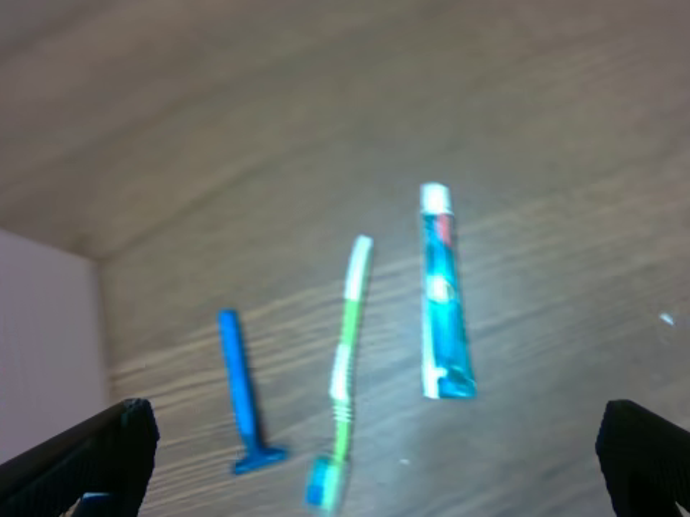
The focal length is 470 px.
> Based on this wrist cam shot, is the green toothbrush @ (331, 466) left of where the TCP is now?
yep
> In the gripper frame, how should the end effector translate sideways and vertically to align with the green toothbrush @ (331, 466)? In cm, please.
Move 2.6 cm to the left and 17.9 cm down.
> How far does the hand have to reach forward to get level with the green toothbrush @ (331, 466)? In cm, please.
Around 14.7 cm to go.
